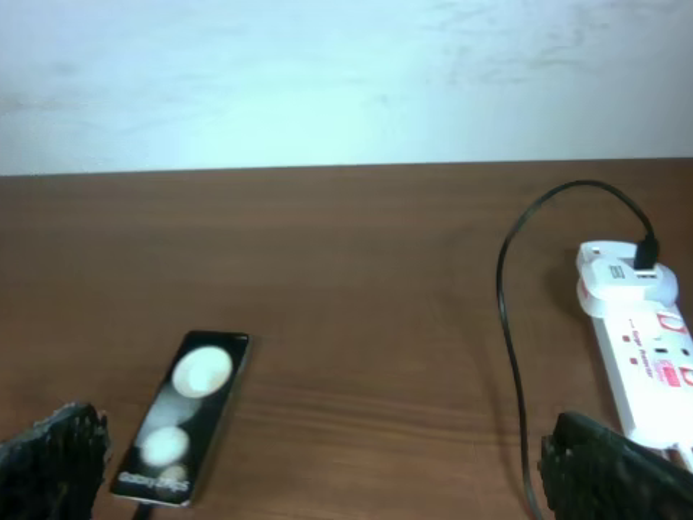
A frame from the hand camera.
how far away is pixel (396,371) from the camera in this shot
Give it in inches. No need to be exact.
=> 17 in
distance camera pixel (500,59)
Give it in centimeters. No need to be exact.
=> 57 cm
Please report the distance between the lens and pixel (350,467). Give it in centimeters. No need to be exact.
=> 36 cm
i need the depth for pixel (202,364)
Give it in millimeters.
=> 439 mm
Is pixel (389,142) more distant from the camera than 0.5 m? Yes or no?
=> yes
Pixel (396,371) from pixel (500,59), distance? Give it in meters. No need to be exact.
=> 0.40 m
